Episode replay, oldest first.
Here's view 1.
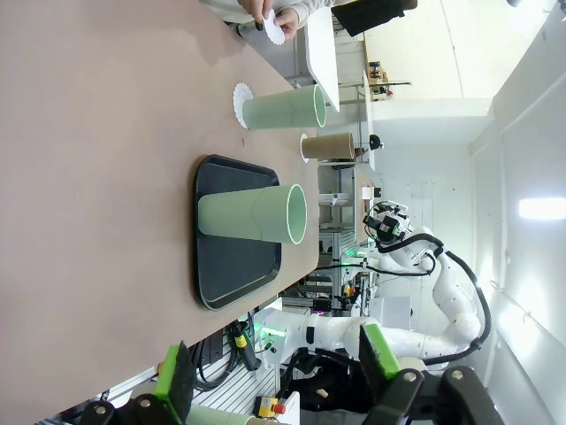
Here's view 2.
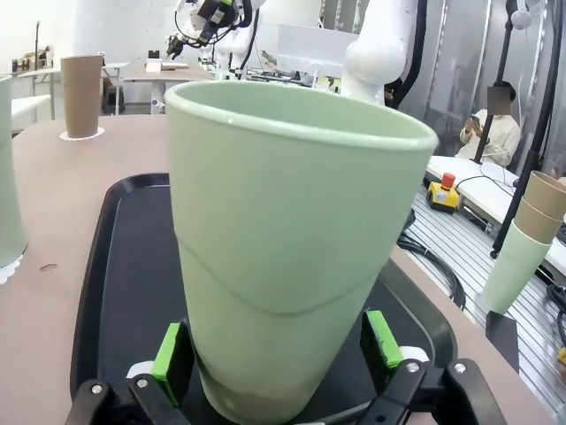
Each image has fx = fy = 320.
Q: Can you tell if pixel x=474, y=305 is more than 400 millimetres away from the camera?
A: yes
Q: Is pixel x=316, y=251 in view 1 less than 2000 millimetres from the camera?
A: yes
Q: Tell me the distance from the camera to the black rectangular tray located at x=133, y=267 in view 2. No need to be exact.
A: The camera is 257 millimetres from the black rectangular tray located at x=133, y=267 in view 2.
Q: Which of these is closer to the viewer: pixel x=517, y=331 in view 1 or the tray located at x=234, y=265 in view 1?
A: Pretty sure it's the tray located at x=234, y=265 in view 1.
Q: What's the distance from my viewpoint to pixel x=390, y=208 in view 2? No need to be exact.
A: Close to 76 millimetres.
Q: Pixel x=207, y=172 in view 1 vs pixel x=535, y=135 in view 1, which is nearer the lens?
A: Pixel x=207, y=172 in view 1, it seems.
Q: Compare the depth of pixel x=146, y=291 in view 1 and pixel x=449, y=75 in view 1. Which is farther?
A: Pixel x=449, y=75 in view 1 is the farther one.
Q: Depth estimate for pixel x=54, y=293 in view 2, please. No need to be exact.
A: Roughly 214 millimetres.
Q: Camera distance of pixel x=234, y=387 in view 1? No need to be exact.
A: Depth: 860 millimetres.
